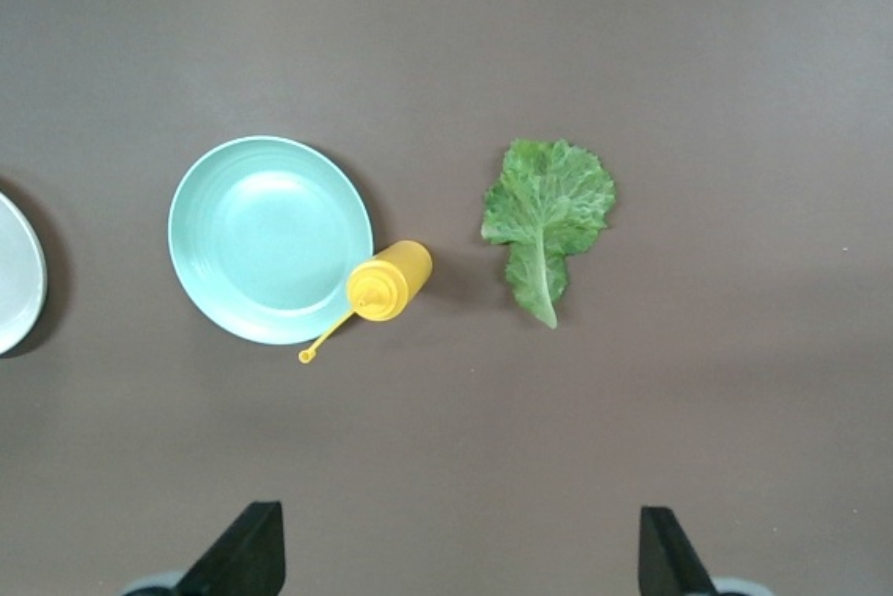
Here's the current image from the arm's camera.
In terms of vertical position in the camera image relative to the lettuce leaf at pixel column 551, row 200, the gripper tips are further down.
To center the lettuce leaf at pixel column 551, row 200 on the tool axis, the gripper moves 56 mm to the right and 103 mm up.
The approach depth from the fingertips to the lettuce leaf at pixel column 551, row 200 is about 416 mm.
